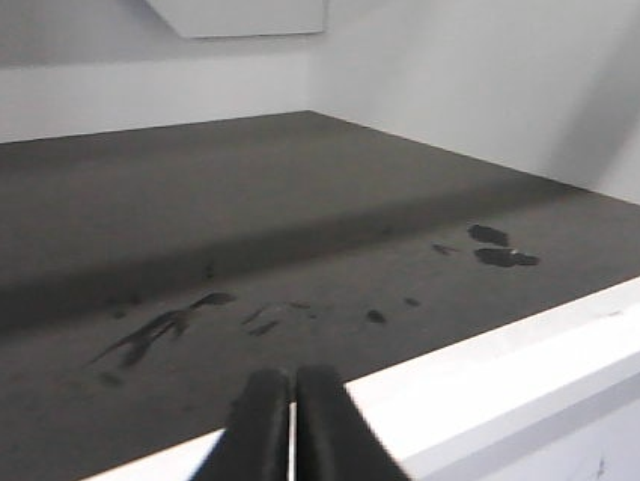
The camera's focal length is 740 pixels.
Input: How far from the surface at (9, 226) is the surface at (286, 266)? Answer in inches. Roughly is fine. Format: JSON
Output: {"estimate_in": 11}
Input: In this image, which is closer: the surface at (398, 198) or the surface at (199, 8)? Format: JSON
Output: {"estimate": "surface at (398, 198)"}
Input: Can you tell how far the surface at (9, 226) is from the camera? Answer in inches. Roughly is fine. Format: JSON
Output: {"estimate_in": 27}
